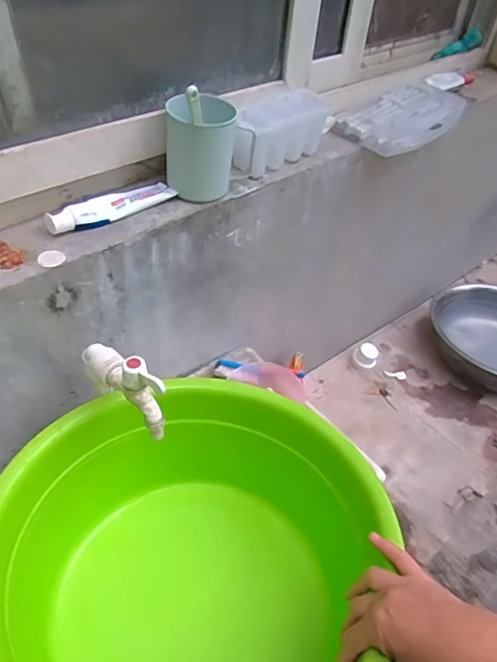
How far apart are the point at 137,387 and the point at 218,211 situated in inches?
10.74

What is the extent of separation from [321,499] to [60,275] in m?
0.401

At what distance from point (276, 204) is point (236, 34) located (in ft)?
0.755

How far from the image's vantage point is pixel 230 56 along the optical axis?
27.54 inches

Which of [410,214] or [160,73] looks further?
[410,214]

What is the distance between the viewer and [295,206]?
31.72 inches

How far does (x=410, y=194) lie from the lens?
106.7 centimetres

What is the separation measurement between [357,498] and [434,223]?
34.21 inches

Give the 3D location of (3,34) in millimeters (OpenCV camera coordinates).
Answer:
(-241, -292, 515)

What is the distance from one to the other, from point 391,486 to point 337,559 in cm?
50.7

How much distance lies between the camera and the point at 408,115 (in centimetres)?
89.5

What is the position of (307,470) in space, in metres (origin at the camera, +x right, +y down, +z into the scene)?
(0.073, 0.173, 0.650)

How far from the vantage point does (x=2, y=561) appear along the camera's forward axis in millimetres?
493

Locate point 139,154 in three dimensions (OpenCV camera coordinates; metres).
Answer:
(-0.137, -0.222, 0.658)

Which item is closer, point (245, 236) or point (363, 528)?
point (363, 528)

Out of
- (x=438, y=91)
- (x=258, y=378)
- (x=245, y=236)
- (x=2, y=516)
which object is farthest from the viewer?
(x=438, y=91)

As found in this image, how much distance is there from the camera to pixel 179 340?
2.616 feet

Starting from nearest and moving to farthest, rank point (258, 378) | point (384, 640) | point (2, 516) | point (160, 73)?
point (384, 640) < point (2, 516) < point (160, 73) < point (258, 378)

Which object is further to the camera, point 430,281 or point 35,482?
point 430,281

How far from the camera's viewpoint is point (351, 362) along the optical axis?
1.262m

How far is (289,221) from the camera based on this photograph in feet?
2.694

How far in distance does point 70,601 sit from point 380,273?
91.1 cm

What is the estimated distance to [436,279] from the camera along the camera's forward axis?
146.4 cm
